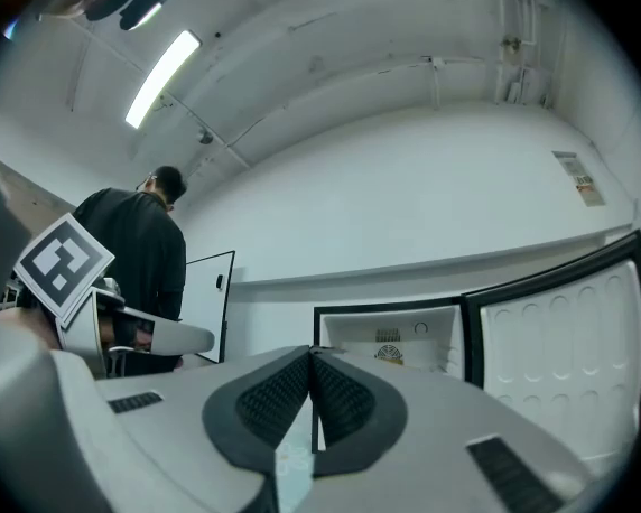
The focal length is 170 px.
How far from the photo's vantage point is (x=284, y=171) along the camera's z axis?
167.5cm

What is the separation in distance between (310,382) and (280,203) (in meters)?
1.56

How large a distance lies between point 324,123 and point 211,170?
5.908 ft

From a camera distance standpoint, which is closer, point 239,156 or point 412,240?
point 412,240

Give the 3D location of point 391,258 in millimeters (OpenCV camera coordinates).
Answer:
(404, 8, 929)

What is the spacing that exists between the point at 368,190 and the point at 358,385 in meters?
1.25

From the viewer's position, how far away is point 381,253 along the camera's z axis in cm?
96.2

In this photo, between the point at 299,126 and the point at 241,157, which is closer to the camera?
the point at 299,126

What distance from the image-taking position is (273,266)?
4.146 ft

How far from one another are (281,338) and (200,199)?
2.91 meters

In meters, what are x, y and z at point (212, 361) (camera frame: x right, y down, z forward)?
(-0.811, 0.794, 1.003)

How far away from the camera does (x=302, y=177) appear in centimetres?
150.9

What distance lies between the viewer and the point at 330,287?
116.3 cm

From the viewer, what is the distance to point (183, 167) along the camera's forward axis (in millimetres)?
2155

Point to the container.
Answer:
[388, 357]

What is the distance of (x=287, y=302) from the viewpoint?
1.27m

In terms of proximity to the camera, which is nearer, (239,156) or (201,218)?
(239,156)

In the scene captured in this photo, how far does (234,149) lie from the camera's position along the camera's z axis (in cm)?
182.9
